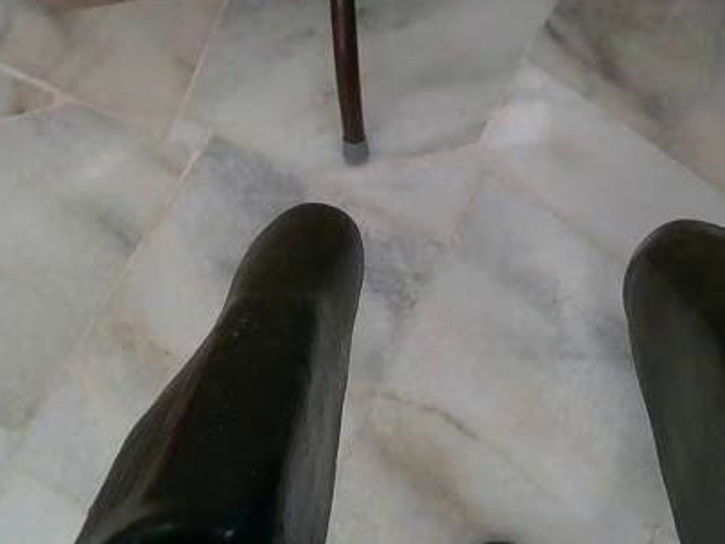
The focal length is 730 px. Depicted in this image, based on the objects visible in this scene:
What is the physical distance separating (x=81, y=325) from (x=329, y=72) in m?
0.35

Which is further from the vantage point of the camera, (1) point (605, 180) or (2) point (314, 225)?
(1) point (605, 180)

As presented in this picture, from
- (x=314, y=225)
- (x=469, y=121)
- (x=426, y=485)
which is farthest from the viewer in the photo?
(x=469, y=121)

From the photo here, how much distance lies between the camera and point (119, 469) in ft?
0.22

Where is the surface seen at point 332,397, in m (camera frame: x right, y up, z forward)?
(-0.003, -0.014, 0.085)

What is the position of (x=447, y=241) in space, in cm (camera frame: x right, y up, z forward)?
(8.5, 2.9, 71.8)

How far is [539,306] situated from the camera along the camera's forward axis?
0.69 metres

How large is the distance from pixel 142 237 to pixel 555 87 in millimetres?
449

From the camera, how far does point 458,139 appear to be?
741 mm

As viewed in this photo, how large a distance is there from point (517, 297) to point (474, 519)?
0.678 ft

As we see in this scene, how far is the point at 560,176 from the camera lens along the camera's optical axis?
720mm

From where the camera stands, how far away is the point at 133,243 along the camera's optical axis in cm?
76.1

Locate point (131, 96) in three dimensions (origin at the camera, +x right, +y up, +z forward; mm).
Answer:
(-243, 187, 800)

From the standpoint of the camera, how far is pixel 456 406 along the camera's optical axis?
2.234 ft

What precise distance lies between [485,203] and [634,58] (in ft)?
0.75

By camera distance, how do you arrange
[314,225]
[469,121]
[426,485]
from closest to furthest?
[314,225], [426,485], [469,121]

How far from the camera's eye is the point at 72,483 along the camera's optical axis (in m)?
0.71

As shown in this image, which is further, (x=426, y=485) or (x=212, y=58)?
(x=212, y=58)

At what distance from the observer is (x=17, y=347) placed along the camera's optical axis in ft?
2.47

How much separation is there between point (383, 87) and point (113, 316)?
35.4 centimetres

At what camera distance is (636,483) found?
0.65 m

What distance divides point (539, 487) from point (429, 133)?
360 millimetres

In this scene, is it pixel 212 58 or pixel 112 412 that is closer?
pixel 112 412
